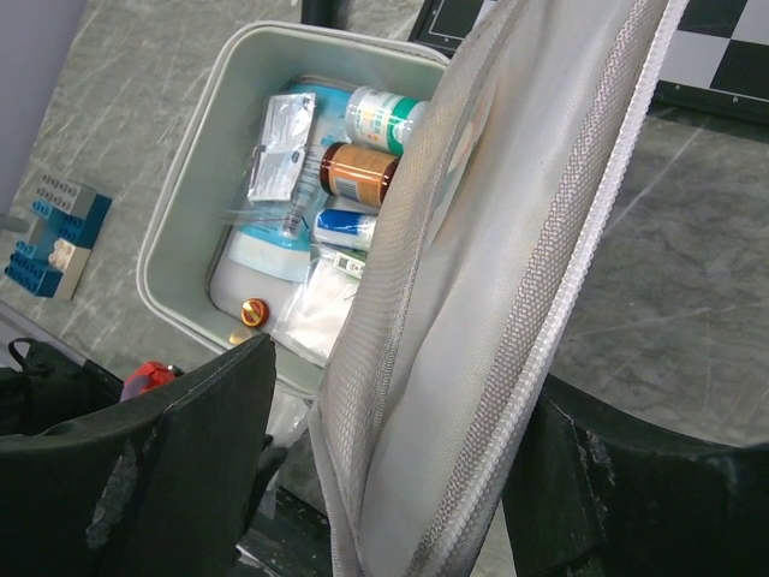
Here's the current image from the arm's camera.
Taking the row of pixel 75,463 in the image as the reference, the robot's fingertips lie above it.
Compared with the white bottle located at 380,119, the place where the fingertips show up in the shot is lower.
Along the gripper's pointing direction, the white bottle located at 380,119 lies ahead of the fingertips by 24.9 cm.
